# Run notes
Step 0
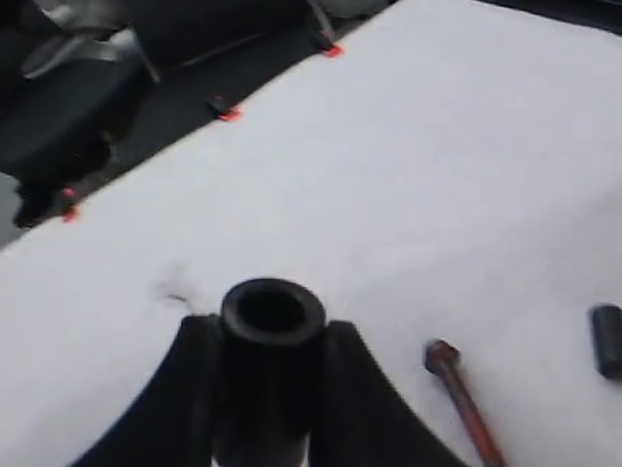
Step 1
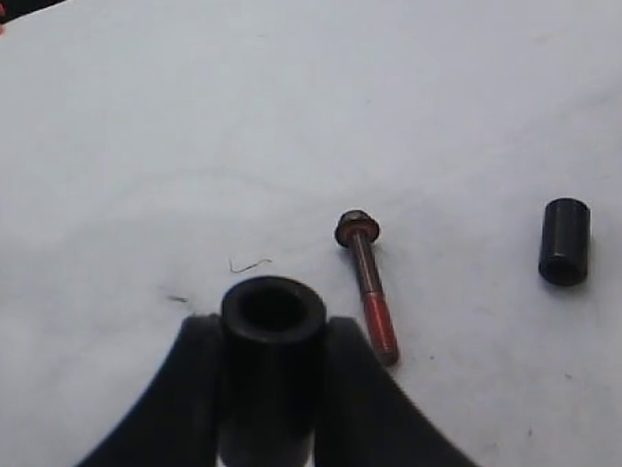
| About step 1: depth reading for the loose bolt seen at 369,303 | 0.279 metres. |
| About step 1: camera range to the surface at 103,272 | 0.332 metres. |
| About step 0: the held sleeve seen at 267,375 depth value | 0.105 metres. |
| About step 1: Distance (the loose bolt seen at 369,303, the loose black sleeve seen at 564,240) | 0.081 metres. |
